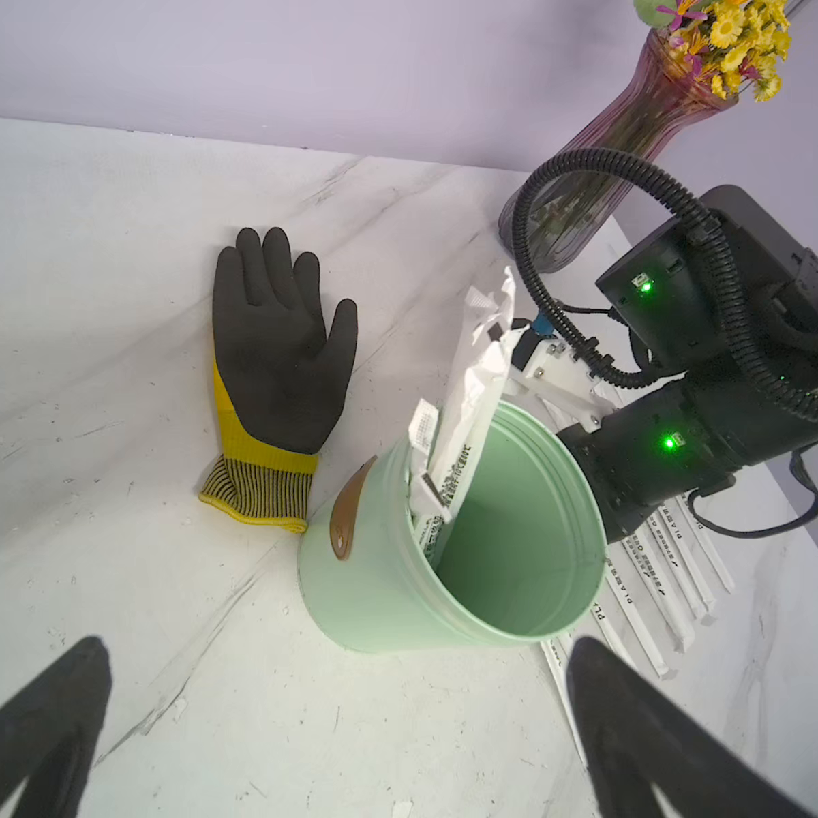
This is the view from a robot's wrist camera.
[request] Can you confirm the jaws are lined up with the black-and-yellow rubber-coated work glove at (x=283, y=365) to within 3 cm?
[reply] No.
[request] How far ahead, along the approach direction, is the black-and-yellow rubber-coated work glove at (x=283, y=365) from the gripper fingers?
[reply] 26.7 cm ahead.
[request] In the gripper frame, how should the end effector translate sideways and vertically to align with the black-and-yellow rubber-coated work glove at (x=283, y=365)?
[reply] It's 4.6 cm to the left and 4.8 cm down in the gripper's frame.
